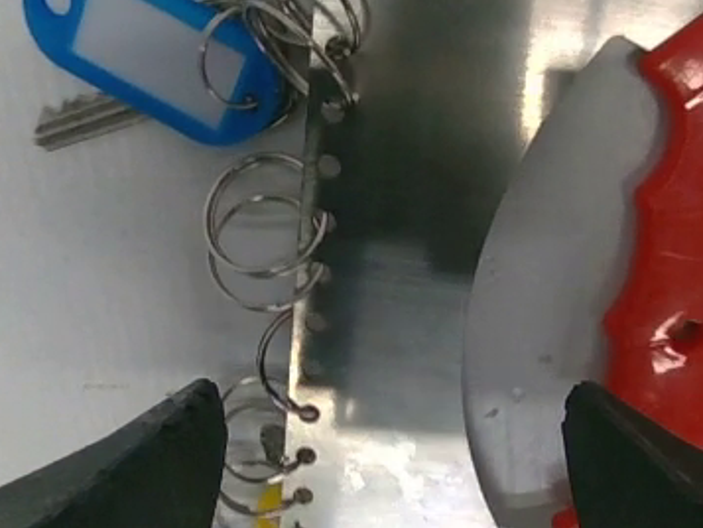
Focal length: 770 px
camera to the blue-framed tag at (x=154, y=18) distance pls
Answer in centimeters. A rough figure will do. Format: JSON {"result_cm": 14}
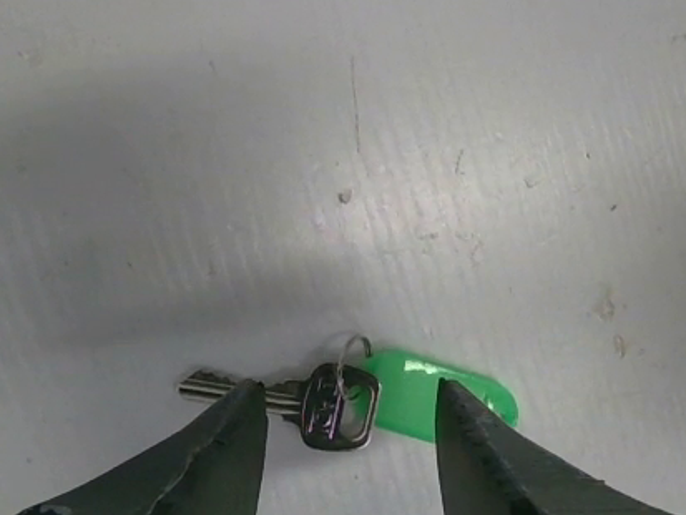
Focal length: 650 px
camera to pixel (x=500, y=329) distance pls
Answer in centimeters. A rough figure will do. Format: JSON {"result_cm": 18}
